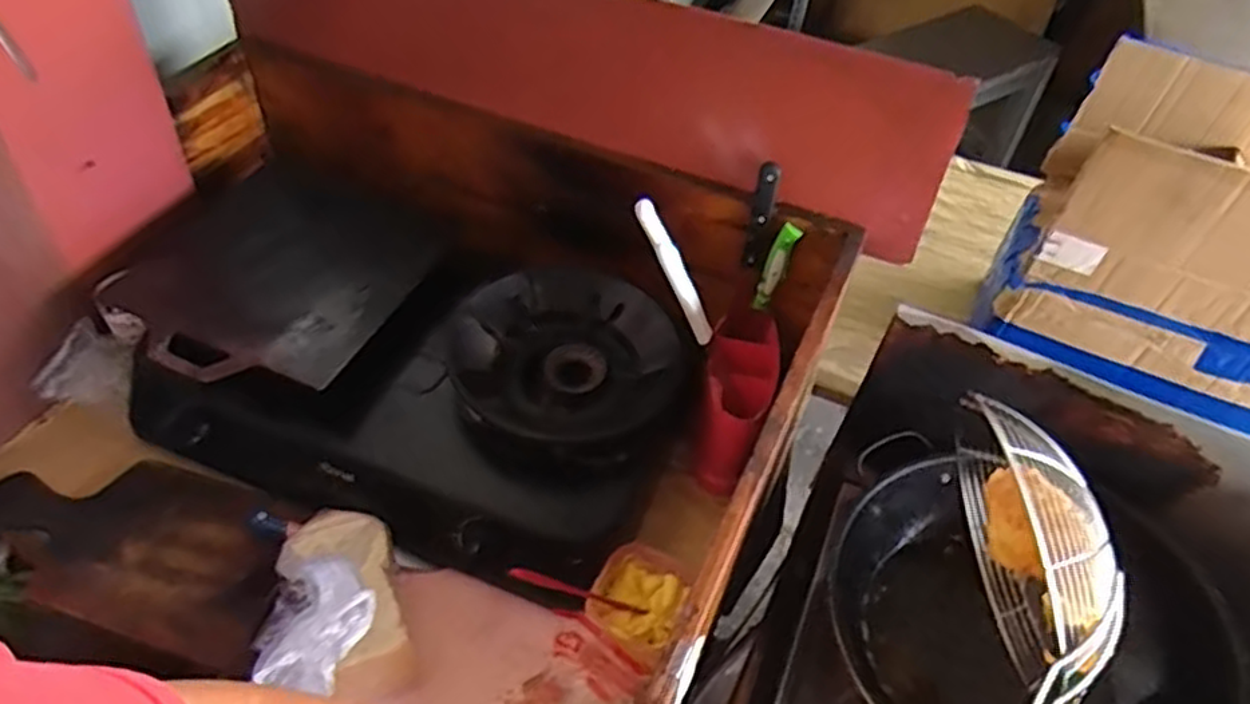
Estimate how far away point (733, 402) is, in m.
0.87
